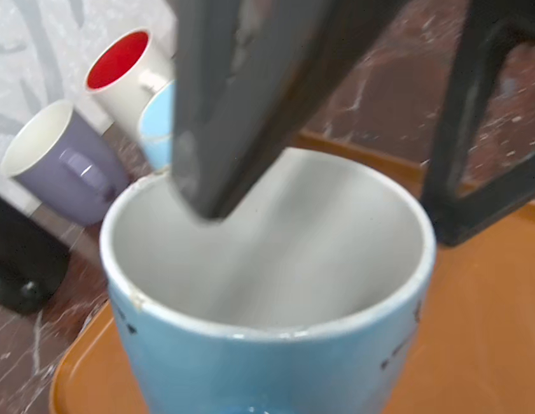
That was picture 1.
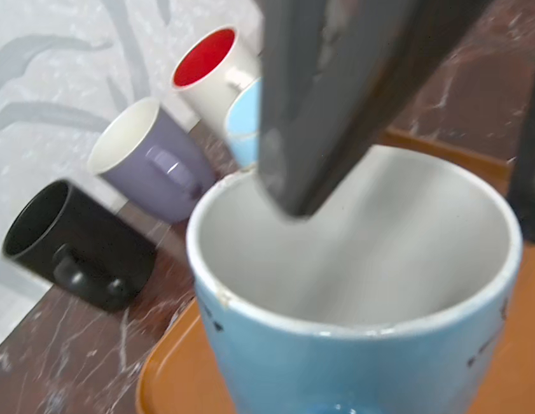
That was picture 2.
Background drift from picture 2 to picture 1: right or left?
left
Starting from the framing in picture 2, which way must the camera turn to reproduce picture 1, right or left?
right
